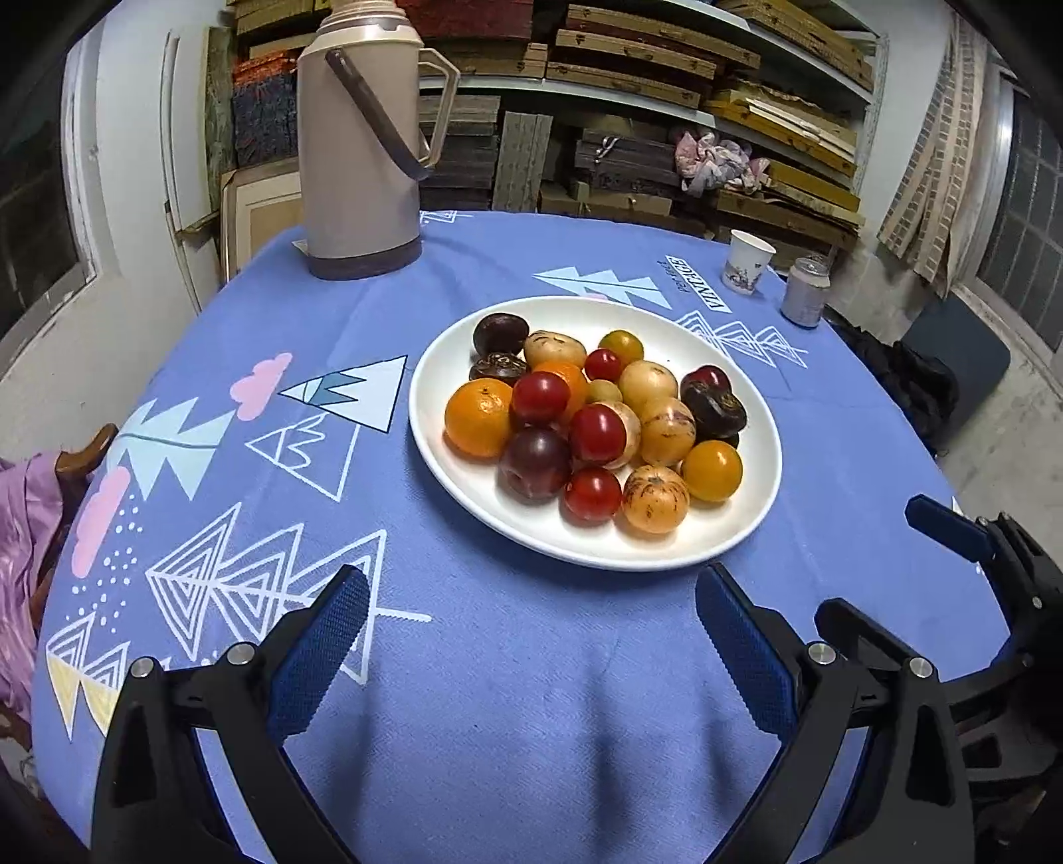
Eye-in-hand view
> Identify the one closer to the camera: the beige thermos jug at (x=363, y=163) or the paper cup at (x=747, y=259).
The beige thermos jug
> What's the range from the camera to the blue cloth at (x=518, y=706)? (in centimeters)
16.5 centimeters
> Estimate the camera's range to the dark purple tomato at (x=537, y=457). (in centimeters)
21.4 centimeters
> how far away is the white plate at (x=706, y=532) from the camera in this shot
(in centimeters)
22.4 centimeters
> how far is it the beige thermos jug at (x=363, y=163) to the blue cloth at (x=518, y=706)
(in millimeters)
498 millimeters
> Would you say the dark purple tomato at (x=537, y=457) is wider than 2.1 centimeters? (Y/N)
Y
